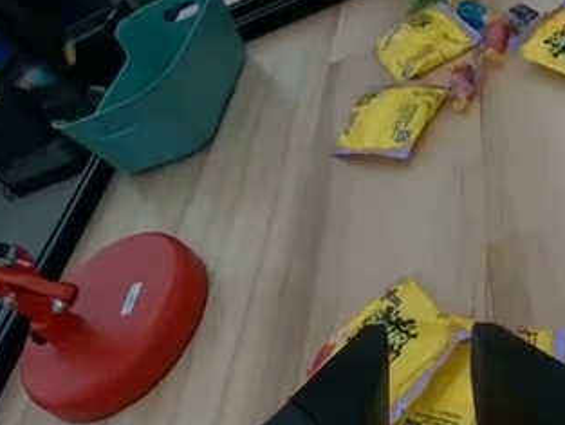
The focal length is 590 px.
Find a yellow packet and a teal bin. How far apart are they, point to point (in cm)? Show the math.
Yellow packet: at (430, 38), depth ~ 47.8 cm
Teal bin: at (154, 122), depth ~ 51.6 cm
Offset across the image ~ 24.7 cm
Depth offset = 51.6 - 47.8 = 3.8 cm
Straight-line distance = sqrt(offset across the image**2 + depth offset**2) = sqrt(24.7**2 + 3.8**2) = 25.0 cm
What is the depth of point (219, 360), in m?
0.367
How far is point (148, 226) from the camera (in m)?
0.505
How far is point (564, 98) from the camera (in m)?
0.377
